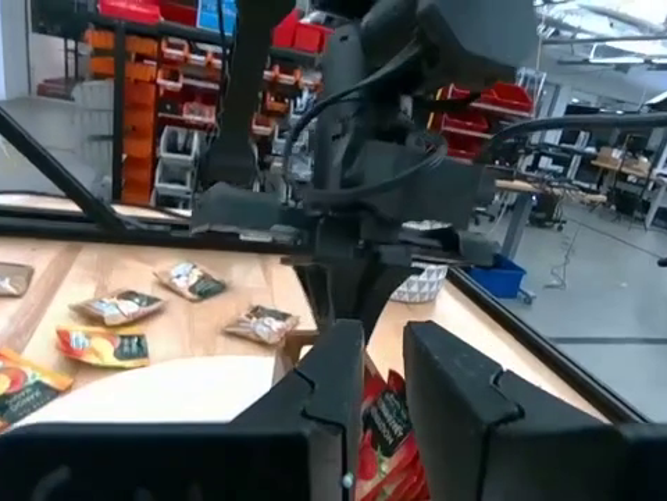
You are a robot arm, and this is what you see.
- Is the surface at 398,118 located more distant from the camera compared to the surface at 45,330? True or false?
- False.
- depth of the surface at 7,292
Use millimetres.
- 458 mm.
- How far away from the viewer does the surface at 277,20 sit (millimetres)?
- 503 mm.
